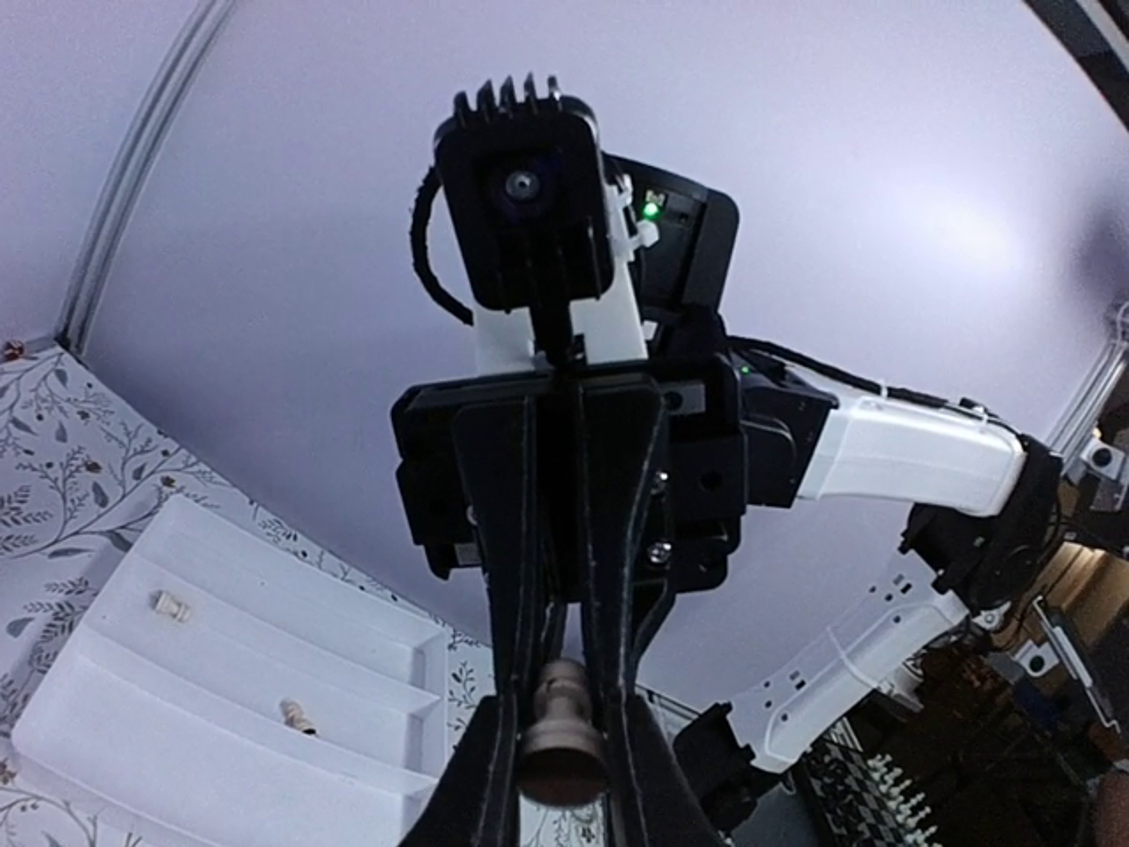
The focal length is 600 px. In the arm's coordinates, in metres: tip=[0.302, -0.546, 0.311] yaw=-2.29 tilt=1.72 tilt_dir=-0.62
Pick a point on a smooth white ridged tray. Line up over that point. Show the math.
Smooth white ridged tray: pixel (154, 727)
Spot straight below the gripper: (561, 719)
Offset right in the image ≈ -0.103 m
Offset up in the image ≈ 0.141 m
Image right, in the arm's axes = (cos(yaw), sin(yaw)) = (cos(-2.29), sin(-2.29)) = (-0.659, -0.752)
Image up, in the arm's axes = (-sin(yaw), cos(yaw)) = (0.752, -0.659)
Move = offset right × image right + offset up × image up = -0.103 × (-0.659, -0.752) + 0.141 × (0.752, -0.659) = (0.174, -0.015) m
Target = tip + move = (0.302, -0.546) + (0.174, -0.015) = (0.476, -0.561) m
Distance to move = √(0.174² + (-0.015)²) = 0.175 m
Lined up already (within 0.02 m)? 0.175 ≥ 0.02, so no
